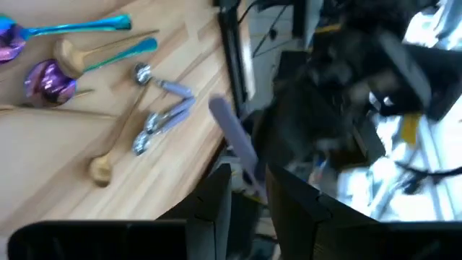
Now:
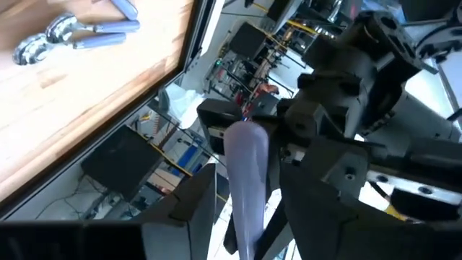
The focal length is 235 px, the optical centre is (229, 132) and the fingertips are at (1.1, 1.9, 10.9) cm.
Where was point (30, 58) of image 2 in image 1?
[141, 149]
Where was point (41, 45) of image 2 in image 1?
[144, 139]
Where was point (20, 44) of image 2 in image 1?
[133, 143]
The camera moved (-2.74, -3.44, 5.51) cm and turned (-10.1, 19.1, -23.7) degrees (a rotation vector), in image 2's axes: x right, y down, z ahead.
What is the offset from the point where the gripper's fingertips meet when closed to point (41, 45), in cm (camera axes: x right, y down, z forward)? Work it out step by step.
Match in image 1: (144, 139)
Lens distortion: small, but the parallax is too slight for a reliable depth
Depth by eye ≈ 22.8 cm
Right of the camera ≈ -18.4 cm
Down from the camera ≈ -8.5 cm
From the fingertips = (right, down, depth) - fingertips = (-18.4, -8.5, 22.8) - (1.1, 1.9, 10.9) = (-19.5, -10.4, 11.9) cm
If I closed now, would that point be between the fingertips? no
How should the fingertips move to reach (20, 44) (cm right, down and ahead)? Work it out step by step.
Match in image 1: (133, 143)
Lens distortion: small, but the parallax is too slight for a reliable depth
Depth by eye ≈ 21.2 cm
Right of the camera ≈ -19.0 cm
Down from the camera ≈ -8.0 cm
From the fingertips = (right, down, depth) - fingertips = (-19.0, -8.0, 21.2) - (1.1, 1.9, 10.9) = (-20.1, -9.9, 10.3) cm
If I closed now, would that point be between the fingertips? no
